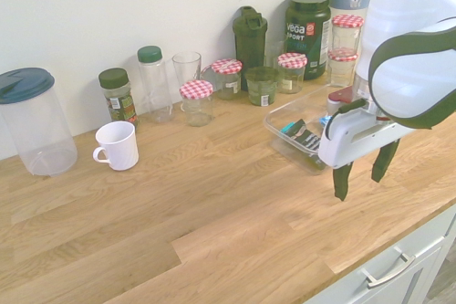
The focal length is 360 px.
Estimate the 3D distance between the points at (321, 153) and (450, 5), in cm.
24.2
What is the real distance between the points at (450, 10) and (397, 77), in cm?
12.3
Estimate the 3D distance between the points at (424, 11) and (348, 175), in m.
0.260
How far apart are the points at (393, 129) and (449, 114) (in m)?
0.214
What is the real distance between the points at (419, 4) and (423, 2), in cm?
0.4
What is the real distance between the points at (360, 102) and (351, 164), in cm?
10.6
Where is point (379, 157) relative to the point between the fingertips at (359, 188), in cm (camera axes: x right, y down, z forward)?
3.1, -5.5, -1.1
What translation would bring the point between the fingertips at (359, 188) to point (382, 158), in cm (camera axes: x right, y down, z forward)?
3.3, -5.4, -1.5
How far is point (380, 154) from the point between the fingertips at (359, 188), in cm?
6.9
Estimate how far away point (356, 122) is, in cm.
49.7
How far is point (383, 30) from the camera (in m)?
0.443
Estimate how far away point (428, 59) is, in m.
0.334
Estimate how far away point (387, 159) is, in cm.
60.9
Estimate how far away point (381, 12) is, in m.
0.438
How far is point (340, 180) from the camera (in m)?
0.585
